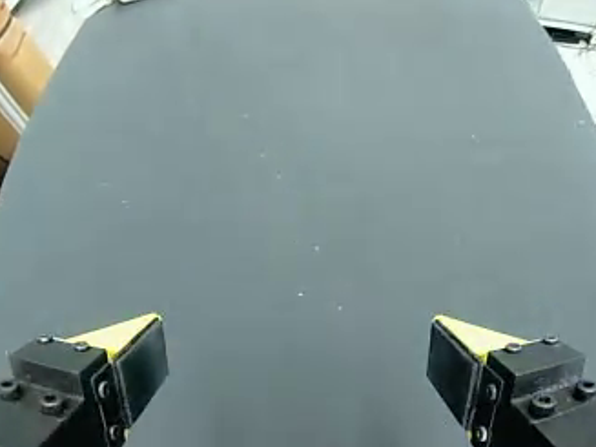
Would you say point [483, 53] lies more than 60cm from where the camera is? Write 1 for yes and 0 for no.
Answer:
0
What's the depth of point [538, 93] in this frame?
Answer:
34.1cm.
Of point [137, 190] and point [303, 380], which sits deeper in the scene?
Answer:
Point [137, 190].
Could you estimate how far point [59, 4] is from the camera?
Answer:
224.7cm.
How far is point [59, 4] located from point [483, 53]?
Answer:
319.1cm.
